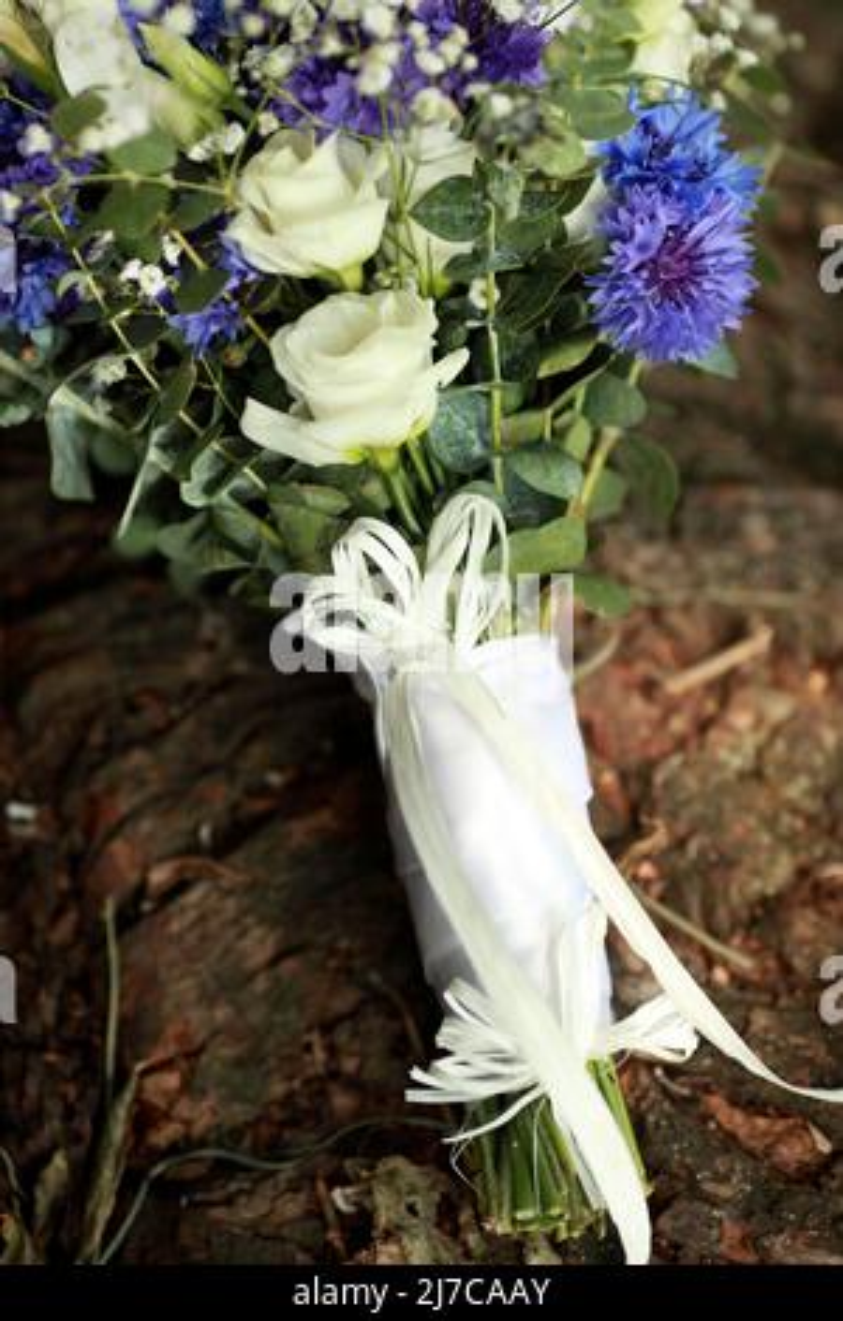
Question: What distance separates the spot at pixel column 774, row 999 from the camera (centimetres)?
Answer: approximately 83.6 centimetres

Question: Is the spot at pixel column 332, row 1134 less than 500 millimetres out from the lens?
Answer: no

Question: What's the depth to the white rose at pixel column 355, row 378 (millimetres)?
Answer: approximately 704 millimetres

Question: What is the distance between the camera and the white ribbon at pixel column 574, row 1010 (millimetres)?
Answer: approximately 764 millimetres

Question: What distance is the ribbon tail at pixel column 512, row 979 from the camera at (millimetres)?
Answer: approximately 744 millimetres

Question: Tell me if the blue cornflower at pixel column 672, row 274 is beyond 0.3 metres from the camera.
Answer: yes

